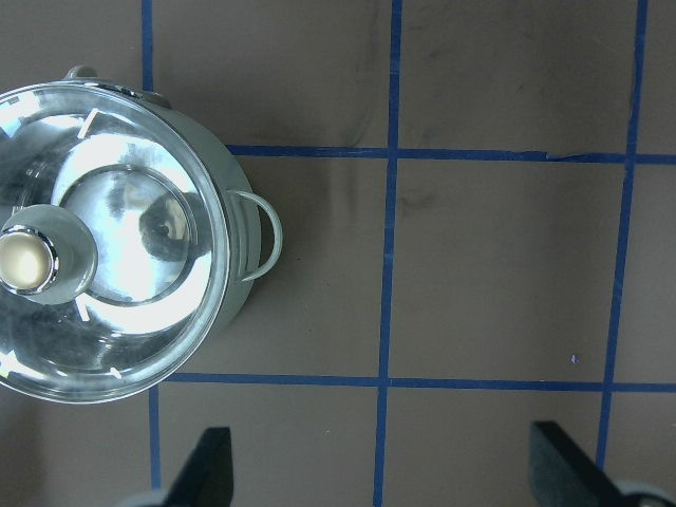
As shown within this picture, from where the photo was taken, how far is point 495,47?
0.47 meters

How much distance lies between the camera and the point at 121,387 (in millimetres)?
377

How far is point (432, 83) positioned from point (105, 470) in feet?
1.75

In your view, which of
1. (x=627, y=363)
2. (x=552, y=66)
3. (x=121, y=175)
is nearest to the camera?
(x=121, y=175)

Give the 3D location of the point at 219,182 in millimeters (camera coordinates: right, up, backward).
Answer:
(-93, 51, -364)

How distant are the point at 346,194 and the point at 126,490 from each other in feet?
1.32

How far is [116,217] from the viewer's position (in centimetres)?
43.2

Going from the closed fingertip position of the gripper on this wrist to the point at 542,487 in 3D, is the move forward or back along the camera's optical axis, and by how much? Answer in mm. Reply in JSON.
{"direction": "back", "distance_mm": 23}

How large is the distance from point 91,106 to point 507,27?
1.233 ft

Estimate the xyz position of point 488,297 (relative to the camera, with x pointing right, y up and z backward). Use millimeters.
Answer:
(148, -48, -503)

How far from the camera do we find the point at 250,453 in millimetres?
526

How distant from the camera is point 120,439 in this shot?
1.725 feet

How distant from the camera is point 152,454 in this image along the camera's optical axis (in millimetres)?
528

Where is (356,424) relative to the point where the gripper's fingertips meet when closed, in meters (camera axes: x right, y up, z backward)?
(0.002, -0.126, -0.361)

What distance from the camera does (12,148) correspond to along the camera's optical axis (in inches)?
15.08

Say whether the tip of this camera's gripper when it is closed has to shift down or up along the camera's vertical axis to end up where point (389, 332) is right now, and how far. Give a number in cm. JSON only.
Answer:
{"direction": "down", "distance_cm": 2.5}

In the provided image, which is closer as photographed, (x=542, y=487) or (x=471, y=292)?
(x=542, y=487)

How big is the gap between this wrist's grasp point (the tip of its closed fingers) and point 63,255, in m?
0.26

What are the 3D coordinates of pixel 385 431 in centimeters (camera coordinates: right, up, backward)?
(4.3, -19.4, -52.2)

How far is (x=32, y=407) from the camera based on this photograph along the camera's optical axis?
0.52 meters

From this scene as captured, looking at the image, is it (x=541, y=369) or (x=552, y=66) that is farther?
(x=541, y=369)

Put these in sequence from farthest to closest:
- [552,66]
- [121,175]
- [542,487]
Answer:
[552,66], [121,175], [542,487]

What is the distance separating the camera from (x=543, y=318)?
505mm

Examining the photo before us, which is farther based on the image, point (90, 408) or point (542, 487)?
point (90, 408)

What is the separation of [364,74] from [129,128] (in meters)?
0.22

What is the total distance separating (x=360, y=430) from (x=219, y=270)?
26.1 cm

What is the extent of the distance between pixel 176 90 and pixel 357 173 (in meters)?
0.20
